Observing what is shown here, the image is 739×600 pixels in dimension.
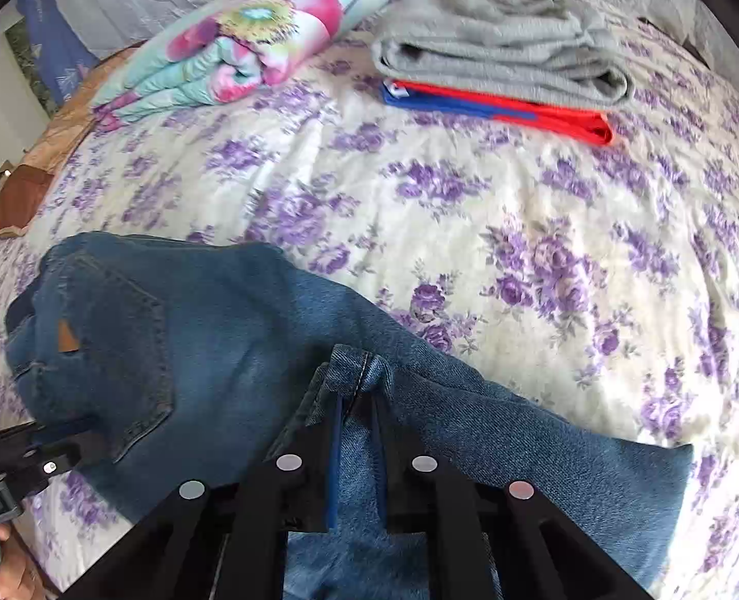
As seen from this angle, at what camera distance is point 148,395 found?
5.24 inches

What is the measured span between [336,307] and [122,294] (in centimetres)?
13.3

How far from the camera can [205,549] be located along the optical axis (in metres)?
0.047

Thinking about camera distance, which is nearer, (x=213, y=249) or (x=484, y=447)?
(x=484, y=447)

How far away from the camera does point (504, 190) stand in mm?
188

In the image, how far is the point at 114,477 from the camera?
0.367ft

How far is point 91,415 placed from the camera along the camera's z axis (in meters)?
0.123

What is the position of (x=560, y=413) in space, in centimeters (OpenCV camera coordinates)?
(9.3, 5.2, 12.5)

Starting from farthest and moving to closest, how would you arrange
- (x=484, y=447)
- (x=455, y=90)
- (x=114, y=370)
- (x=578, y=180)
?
(x=455, y=90), (x=578, y=180), (x=114, y=370), (x=484, y=447)

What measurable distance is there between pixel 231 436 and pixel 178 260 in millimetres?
107

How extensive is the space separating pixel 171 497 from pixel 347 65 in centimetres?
41.0

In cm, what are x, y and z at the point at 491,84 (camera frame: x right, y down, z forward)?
(10.0, -17.7, 20.0)

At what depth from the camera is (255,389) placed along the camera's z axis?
0.449 feet

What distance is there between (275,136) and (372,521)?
0.899 feet

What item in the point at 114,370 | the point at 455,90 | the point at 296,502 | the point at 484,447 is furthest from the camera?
the point at 455,90

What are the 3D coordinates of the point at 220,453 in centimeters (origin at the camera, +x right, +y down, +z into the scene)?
(-7.0, 7.2, 12.5)

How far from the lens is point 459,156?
8.17 inches

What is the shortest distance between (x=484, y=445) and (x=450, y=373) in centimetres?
3.4

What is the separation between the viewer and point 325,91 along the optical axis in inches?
10.65

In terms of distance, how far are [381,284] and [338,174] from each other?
0.308 feet

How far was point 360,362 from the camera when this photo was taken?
11.3cm

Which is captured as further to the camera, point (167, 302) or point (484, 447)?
point (167, 302)

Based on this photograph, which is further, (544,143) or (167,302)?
(544,143)
